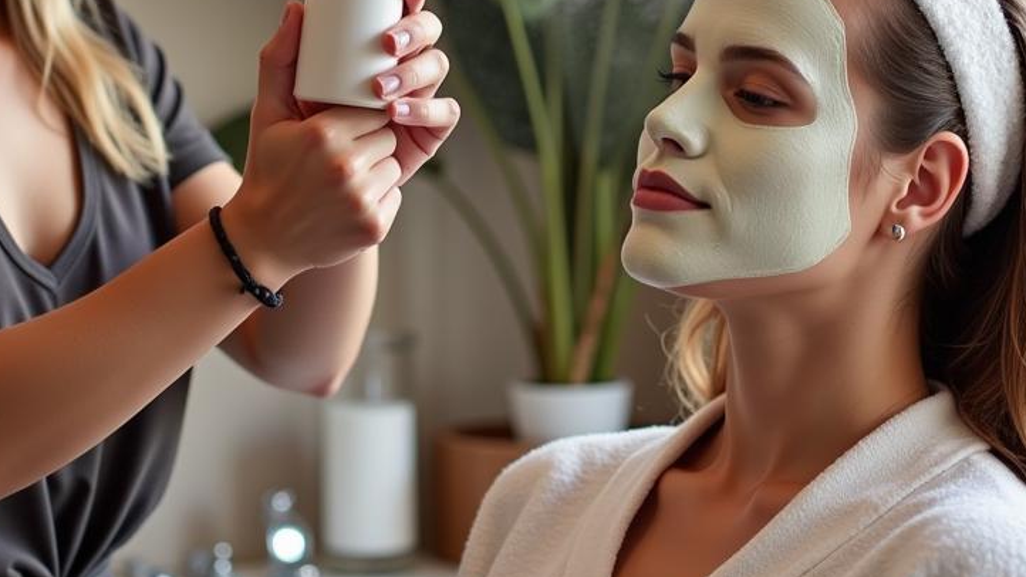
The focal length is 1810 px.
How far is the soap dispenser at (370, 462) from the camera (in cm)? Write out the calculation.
Endpoints: (371, 333), (371, 563)
Real span: about 32.9 cm
Span in pixels = 563 - 333 = 230 px
Distance = focal length * real span / span in pixels = 1810 * 32.9 / 230 = 258.9 cm
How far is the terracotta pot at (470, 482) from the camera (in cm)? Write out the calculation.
Endpoints: (509, 424), (432, 549)
Real span: about 21.3 cm
Span in pixels = sqrt((509 - 432)^2 + (549 - 424)^2) = 147 px
Distance = focal length * real span / span in pixels = 1810 * 21.3 / 147 = 262.3 cm
